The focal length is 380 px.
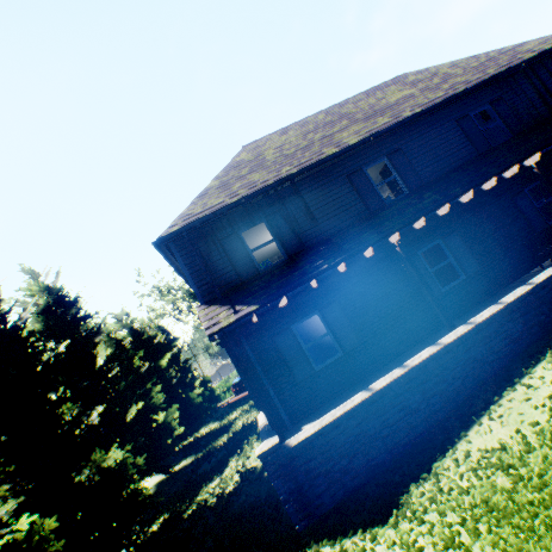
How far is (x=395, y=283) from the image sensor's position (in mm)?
12566

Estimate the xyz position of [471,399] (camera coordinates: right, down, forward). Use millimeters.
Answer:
(3527, 2213, 6804)

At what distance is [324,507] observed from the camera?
648 cm

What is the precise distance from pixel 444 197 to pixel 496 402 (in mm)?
7721

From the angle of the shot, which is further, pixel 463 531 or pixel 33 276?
pixel 33 276

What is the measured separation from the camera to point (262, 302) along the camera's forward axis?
11.0 meters

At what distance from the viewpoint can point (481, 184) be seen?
12.2 metres

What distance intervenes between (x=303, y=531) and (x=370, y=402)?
98.0 inches

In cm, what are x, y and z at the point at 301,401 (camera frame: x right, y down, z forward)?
(79, 374, 1166)

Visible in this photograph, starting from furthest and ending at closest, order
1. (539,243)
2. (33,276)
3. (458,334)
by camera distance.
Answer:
(33,276), (539,243), (458,334)

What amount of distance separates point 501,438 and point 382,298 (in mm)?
7206

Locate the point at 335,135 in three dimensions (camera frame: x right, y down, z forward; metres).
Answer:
(2.40, -5.61, 14.80)

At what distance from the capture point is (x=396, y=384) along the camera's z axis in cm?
694

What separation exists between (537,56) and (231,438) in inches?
781

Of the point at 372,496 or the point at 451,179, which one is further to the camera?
the point at 451,179

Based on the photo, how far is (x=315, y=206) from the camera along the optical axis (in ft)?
42.3

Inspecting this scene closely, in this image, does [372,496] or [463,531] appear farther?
[372,496]

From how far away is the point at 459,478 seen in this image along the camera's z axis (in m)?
5.25

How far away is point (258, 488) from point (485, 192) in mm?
9643

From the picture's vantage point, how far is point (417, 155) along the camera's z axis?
13.6 metres

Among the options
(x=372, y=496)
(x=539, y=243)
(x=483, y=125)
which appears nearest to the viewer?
(x=372, y=496)

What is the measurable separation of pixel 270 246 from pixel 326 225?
24.4ft

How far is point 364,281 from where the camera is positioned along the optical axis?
12505mm
